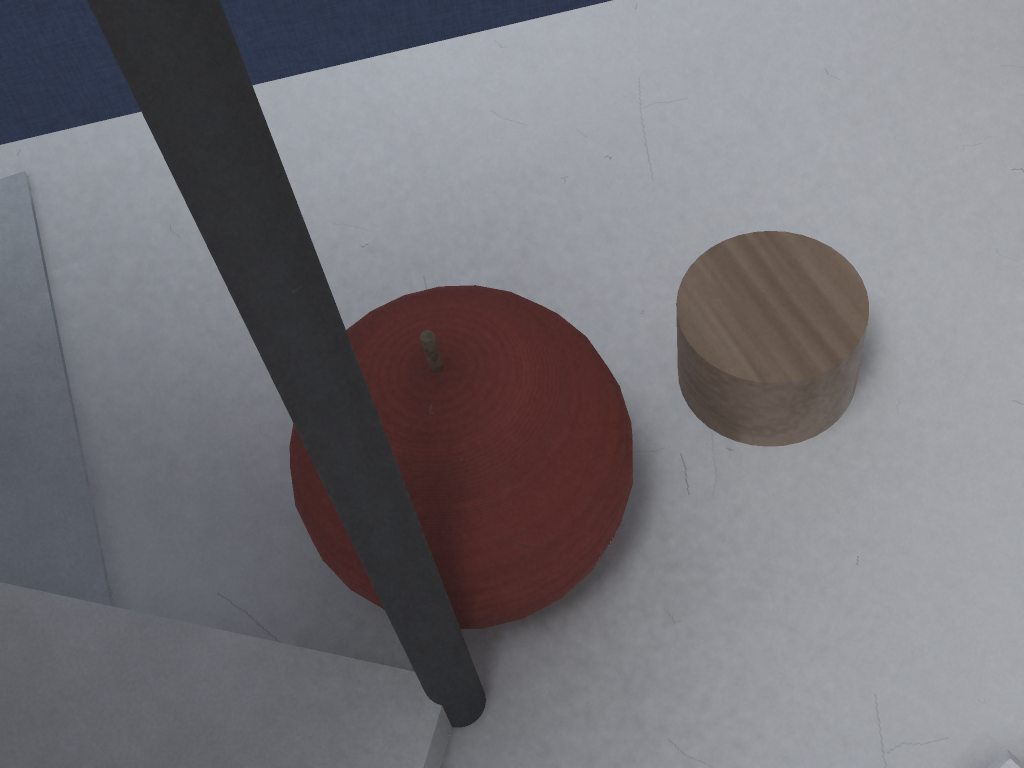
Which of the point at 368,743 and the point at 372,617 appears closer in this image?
the point at 368,743

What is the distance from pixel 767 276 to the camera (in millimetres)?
290

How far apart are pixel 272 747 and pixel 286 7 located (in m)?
0.573

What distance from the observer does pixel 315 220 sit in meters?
0.351

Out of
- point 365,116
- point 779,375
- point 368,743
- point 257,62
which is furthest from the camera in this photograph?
point 257,62

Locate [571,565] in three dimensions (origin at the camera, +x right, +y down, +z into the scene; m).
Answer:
(0.011, 0.034, 0.248)

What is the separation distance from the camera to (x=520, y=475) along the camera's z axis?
0.771 ft

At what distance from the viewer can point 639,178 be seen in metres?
0.345

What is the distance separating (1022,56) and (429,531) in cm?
22.4

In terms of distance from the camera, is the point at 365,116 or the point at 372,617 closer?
the point at 372,617

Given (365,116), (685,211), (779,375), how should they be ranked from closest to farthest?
(779,375), (685,211), (365,116)

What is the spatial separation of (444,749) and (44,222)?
19.3 cm

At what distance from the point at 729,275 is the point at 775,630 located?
78 mm

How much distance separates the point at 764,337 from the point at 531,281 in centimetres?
7.1

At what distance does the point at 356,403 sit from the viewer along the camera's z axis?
170mm

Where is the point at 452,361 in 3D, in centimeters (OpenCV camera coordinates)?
(-1.1, -0.4, 24.1)

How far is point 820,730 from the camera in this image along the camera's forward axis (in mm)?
260

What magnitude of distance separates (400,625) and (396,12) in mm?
601

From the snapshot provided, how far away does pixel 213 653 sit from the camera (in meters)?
0.268

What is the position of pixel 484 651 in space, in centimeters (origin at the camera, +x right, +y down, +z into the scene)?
(-0.6, 5.7, 27.7)

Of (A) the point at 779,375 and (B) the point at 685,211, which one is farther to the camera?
(B) the point at 685,211

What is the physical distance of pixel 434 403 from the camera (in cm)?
23.7

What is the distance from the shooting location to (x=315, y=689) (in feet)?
0.857
